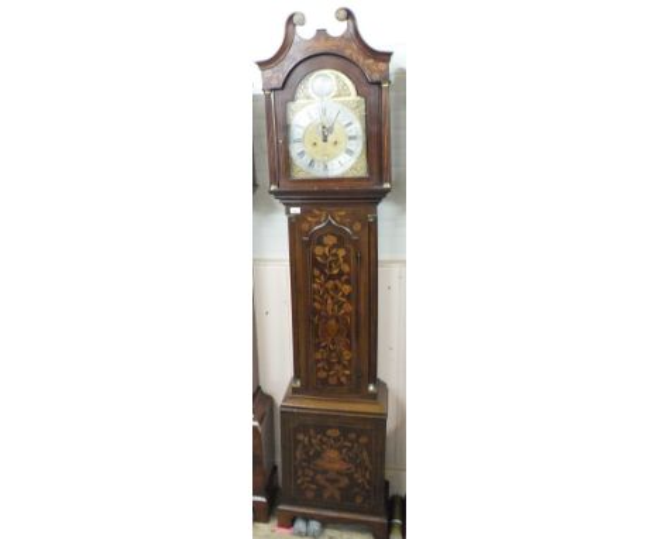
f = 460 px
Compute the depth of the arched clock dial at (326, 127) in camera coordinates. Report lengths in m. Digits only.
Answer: 1.857
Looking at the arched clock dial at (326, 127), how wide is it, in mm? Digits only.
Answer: 300
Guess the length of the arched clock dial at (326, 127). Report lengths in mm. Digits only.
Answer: 430
